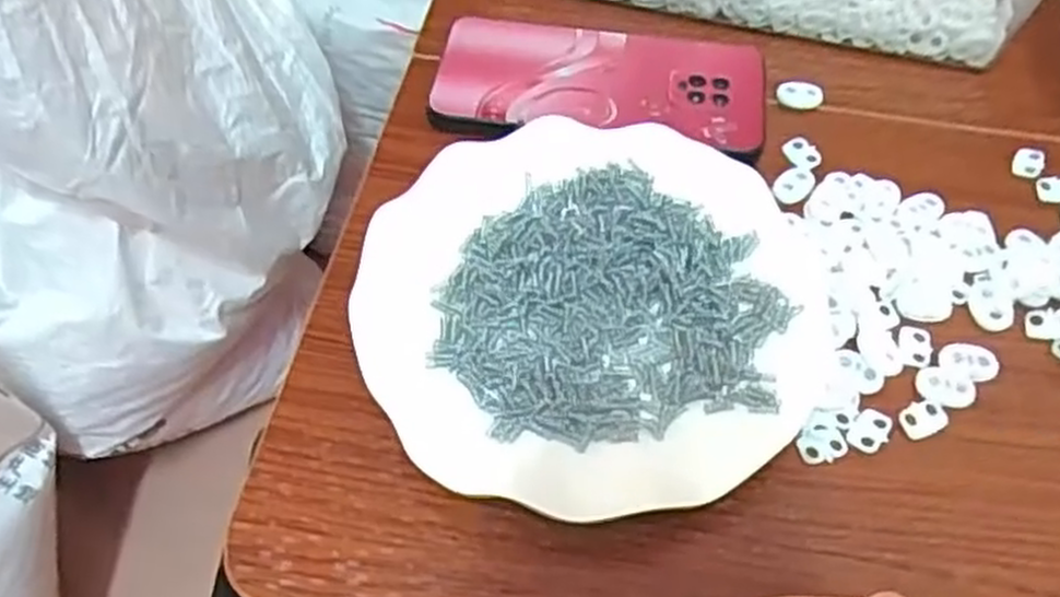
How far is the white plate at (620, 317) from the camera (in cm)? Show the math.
Edge pixels: (349, 323), (831, 326)
Actual size across the line of sight ≈ 19.9 cm
Apparent size = sqrt((831 - 349)^2 + (326 - 323)^2) = 482 px
Focal length ≈ 860 px
Distance from the camera = focal length * actual size / apparent size = 860 * 19.9 / 482 = 35.5 cm
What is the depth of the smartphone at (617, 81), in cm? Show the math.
Edge pixels: (437, 70), (765, 104)
Actual size across the line of sight ≈ 16.8 cm
Apparent size = sqrt((765 - 437)^2 + (104 - 70)^2) = 330 px
Distance from the camera = focal length * actual size / apparent size = 860 * 16.8 / 330 = 43.8 cm
